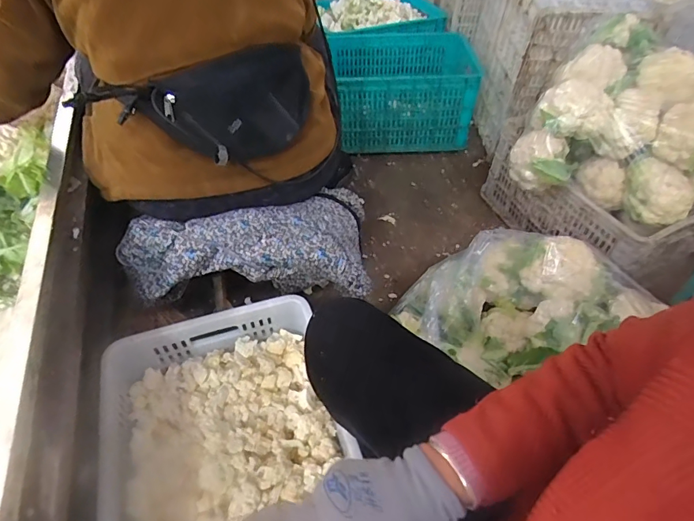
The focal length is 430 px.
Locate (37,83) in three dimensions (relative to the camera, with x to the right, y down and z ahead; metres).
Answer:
(-0.518, -0.296, 0.725)

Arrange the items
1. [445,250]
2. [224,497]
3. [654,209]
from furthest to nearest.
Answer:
[445,250], [654,209], [224,497]

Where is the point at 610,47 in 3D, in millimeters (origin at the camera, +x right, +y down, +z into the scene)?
(615, -497, 1003)

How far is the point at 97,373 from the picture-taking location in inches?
28.14

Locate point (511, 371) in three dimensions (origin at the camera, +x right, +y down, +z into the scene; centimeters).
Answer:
(32.4, 21.8, 84.8)

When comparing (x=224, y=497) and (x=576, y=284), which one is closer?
(x=224, y=497)

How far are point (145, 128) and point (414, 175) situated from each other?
0.94 m

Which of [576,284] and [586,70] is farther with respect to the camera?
[586,70]

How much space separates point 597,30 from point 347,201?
0.74m

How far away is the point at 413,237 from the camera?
124.0 cm

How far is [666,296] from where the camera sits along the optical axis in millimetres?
1172

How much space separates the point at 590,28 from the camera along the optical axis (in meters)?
1.04

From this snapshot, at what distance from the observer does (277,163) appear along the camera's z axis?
70.9 cm

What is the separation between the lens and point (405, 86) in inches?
53.12

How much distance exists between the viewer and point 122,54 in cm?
63.4

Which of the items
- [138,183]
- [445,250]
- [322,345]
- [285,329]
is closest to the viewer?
[322,345]

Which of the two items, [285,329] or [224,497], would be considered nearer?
[224,497]

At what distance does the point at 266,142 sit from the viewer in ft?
2.18

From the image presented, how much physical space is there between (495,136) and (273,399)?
112.2 centimetres

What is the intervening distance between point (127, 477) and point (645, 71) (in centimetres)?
128.6

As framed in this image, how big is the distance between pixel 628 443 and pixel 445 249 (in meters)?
1.05

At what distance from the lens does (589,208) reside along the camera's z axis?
0.99 m

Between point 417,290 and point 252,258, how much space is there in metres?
0.39
